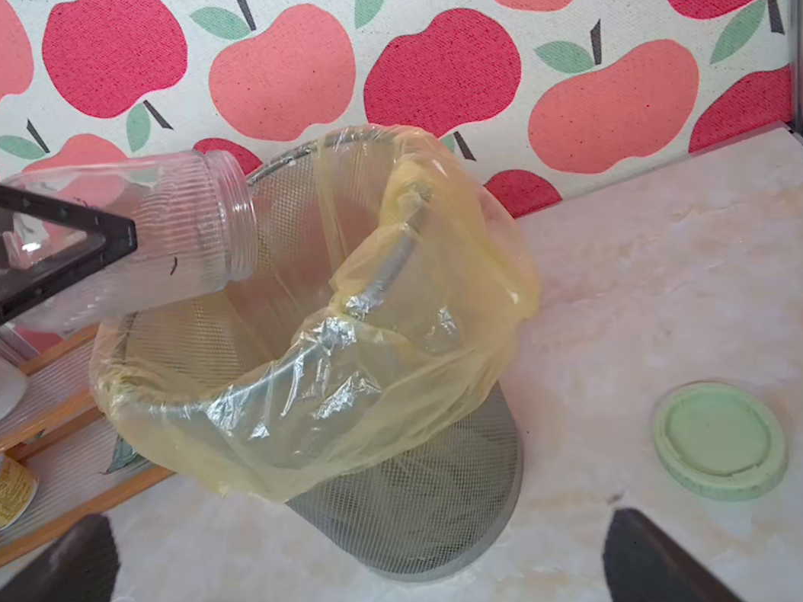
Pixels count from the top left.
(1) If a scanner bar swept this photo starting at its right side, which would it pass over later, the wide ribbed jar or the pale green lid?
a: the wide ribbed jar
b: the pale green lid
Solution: a
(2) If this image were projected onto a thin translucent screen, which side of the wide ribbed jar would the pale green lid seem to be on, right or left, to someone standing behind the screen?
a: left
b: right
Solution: a
